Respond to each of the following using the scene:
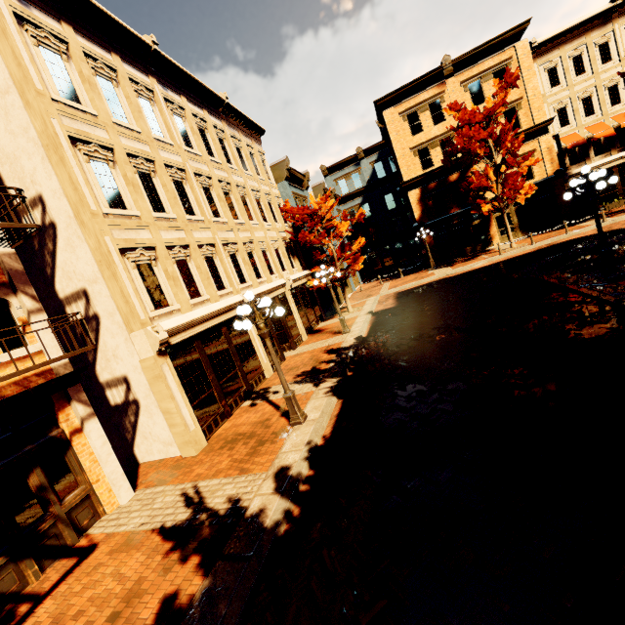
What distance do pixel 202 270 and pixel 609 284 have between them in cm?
1331

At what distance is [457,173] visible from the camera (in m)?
26.4

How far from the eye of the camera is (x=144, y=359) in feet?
27.4

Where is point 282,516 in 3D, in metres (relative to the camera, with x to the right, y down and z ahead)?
(-0.50, 3.39, 5.20)

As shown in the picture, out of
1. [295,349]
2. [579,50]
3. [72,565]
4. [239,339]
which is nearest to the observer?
[72,565]

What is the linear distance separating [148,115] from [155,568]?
43.9ft

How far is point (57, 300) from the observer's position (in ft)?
29.4

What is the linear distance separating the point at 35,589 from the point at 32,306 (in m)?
5.47

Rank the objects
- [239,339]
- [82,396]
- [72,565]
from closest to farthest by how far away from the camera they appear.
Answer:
[72,565] → [82,396] → [239,339]

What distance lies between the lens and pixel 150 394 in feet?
28.9

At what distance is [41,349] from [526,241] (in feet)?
93.2

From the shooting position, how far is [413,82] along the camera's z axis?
83.1ft

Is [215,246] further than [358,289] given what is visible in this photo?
No

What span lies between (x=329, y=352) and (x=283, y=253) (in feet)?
25.7

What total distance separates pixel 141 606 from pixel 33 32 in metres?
12.8

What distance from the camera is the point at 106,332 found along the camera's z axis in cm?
872

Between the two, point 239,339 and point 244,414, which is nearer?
point 244,414

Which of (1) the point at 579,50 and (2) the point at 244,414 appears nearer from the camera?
(2) the point at 244,414

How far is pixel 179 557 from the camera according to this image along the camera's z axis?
521cm

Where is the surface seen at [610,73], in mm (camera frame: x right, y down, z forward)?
(21645, -17323, 22672)

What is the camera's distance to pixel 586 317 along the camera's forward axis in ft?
27.8

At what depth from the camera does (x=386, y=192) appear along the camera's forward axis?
38.7 metres

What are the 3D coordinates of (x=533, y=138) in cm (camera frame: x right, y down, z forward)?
(1741, -1372, 2459)
